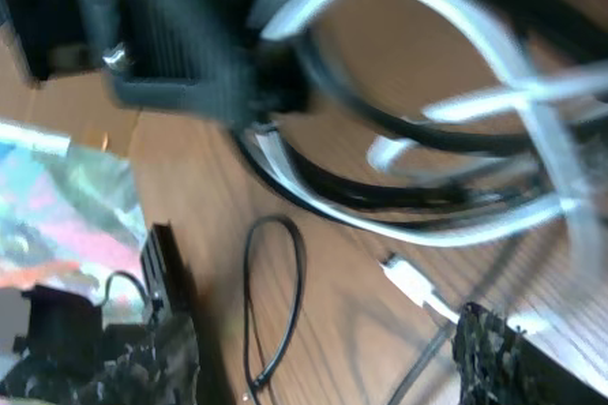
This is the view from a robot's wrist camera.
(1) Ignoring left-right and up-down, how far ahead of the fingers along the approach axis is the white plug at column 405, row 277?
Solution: 13.7cm.
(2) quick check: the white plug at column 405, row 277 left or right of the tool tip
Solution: Right.
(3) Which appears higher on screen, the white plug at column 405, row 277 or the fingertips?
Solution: The white plug at column 405, row 277.
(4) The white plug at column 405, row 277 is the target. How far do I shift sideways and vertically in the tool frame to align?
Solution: 5.1cm right, 7.9cm down.
